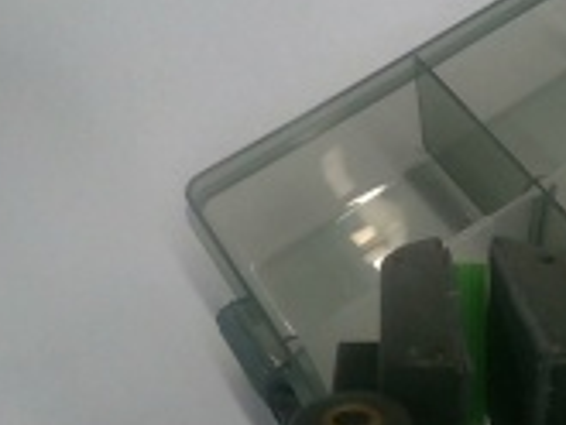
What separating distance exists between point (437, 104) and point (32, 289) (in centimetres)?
12.5

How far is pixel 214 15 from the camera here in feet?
0.863

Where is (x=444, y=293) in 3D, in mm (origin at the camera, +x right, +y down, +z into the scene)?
(20, 10, 88)

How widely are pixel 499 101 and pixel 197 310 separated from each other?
0.105 meters

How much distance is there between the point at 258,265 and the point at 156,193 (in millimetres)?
43

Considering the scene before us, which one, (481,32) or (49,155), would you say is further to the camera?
(49,155)

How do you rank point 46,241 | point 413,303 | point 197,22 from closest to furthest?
1. point 413,303
2. point 46,241
3. point 197,22

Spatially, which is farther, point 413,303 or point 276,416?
point 276,416

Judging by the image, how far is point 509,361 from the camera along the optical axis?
0.269 ft

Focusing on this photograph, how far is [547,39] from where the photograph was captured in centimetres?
20.7

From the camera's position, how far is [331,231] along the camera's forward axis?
207 millimetres

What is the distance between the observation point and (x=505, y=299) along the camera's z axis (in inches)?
3.43

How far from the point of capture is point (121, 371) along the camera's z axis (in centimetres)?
20.2

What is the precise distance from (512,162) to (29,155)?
15.7cm

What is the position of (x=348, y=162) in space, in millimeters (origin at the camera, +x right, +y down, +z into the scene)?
(18, -13, 195)

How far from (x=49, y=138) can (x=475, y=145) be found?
141mm

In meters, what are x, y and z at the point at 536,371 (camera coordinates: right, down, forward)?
(0.026, 0.016, 0.072)

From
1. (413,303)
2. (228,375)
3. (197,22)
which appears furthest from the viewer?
(197,22)

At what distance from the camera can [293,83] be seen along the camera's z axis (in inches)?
9.44

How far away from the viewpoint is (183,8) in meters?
0.268

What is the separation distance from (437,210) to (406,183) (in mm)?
13

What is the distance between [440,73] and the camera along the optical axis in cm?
19.0

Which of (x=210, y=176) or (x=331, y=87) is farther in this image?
(x=331, y=87)
